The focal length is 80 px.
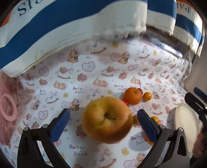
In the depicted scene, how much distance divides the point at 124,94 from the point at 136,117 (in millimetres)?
69

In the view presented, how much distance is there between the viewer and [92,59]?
19.3cm

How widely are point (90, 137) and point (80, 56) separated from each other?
0.17m

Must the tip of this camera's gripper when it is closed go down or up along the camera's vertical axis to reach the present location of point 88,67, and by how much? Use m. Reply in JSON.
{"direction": "up", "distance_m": 0.085}

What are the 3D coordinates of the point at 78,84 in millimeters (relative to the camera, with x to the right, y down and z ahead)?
(-78, -6, 241)

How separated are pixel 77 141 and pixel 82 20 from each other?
0.743ft

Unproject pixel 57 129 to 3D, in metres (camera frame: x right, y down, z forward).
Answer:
(-0.050, 0.047, 0.067)

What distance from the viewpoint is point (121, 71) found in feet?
0.78

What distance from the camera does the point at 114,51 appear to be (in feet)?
0.60

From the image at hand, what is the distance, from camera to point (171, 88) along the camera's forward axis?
27.3cm

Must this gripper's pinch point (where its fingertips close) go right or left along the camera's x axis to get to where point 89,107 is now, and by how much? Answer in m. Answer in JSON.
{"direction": "left", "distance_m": 0.020}

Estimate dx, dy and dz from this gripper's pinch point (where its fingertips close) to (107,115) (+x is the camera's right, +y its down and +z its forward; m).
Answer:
(0.007, 0.008, -0.020)

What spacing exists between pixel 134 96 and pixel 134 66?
9.5 centimetres

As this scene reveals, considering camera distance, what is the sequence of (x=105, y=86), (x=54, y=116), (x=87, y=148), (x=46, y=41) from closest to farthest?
1. (x=46, y=41)
2. (x=87, y=148)
3. (x=54, y=116)
4. (x=105, y=86)

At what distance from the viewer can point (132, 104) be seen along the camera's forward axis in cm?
19.5

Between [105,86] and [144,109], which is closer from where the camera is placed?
[144,109]

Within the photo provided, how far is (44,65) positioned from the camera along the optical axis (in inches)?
6.56

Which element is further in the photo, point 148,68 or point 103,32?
point 148,68

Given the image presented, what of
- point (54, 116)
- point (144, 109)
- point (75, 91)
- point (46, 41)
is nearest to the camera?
point (46, 41)

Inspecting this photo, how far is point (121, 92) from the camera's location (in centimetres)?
24.0

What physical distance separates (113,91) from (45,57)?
0.675ft

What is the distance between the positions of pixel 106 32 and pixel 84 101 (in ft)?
0.56

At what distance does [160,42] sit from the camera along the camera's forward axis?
0.21 m

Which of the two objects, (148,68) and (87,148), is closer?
(87,148)

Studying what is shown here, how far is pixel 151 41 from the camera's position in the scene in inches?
9.94

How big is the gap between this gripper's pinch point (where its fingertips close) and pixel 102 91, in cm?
10.9

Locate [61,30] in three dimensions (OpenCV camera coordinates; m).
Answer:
(-0.071, -0.095, 0.098)
